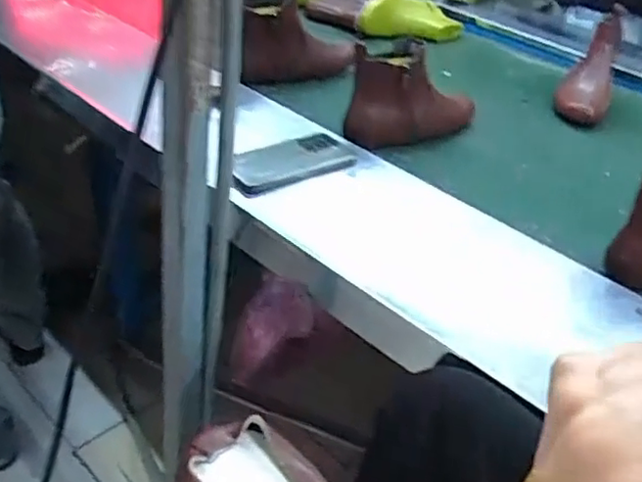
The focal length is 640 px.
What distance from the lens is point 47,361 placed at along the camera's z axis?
150.2cm

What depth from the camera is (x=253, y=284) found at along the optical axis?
3.483ft

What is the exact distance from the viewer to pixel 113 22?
3.855ft

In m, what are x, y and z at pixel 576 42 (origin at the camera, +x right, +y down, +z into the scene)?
(0.581, -0.450, 1.452)

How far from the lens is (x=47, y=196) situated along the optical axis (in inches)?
47.78

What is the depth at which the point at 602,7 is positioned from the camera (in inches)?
61.74

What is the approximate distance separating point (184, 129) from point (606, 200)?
674mm

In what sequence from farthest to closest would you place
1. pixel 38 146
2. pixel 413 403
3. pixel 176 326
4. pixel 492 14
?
1. pixel 492 14
2. pixel 38 146
3. pixel 176 326
4. pixel 413 403

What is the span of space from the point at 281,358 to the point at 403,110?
18.52 inches

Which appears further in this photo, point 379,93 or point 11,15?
point 11,15

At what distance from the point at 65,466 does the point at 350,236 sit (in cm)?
85.0

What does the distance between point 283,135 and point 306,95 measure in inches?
4.77

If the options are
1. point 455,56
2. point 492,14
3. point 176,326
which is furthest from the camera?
point 492,14

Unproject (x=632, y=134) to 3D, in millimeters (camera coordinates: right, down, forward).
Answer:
(564, -192, 1158)

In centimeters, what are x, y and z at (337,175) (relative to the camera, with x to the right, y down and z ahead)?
(2.1, -8.5, 83.2)

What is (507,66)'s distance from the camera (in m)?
1.37

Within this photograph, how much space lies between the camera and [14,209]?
4.004ft

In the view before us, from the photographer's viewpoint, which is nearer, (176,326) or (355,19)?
(176,326)

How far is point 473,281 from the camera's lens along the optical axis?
766 mm

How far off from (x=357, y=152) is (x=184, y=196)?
1.106ft

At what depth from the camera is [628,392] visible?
20.2 cm

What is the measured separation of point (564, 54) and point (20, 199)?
118.4 cm
